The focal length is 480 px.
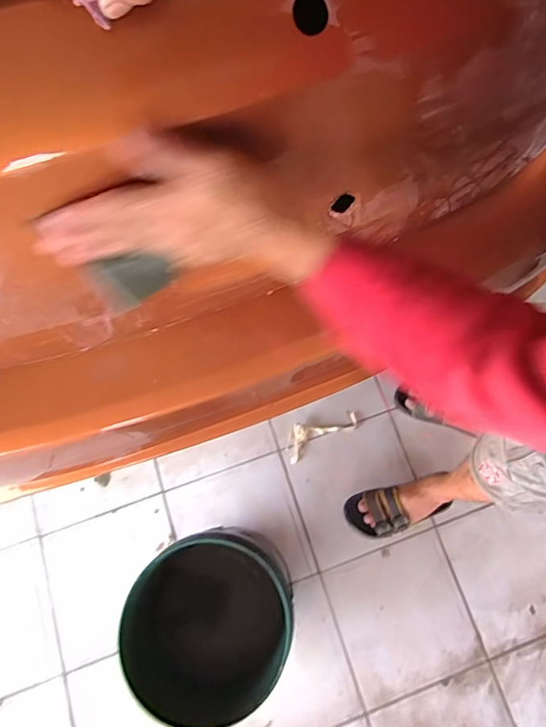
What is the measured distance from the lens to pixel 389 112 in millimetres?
397

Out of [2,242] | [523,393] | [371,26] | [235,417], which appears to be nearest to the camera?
[523,393]

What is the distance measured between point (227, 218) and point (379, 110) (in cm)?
16.6

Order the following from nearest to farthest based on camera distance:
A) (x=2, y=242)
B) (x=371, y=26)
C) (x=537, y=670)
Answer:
(x=371, y=26) → (x=2, y=242) → (x=537, y=670)

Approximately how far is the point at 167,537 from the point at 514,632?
0.831m

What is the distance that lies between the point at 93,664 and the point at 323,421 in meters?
0.741

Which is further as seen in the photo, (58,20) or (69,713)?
(69,713)

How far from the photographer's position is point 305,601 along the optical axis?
3.754ft

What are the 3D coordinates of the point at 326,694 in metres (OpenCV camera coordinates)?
(0.126, 0.712, 1.099)

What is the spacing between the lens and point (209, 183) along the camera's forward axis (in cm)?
34.6

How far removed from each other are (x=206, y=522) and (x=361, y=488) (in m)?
0.383

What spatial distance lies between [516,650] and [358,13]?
4.214 ft

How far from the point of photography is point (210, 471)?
1.240m

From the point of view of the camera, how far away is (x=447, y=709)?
3.568ft

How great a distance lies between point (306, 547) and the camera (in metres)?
1.184

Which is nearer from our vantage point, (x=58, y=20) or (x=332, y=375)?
(x=58, y=20)

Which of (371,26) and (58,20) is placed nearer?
(58,20)

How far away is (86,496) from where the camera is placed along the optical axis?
123.7 centimetres

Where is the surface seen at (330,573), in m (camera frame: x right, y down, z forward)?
(0.145, 0.486, 1.168)

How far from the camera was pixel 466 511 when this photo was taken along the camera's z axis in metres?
1.171

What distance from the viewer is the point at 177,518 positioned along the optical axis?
119.8 cm

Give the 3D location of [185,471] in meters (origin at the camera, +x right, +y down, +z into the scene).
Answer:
(-0.205, 0.259, 1.236)

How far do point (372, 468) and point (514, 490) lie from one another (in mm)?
513
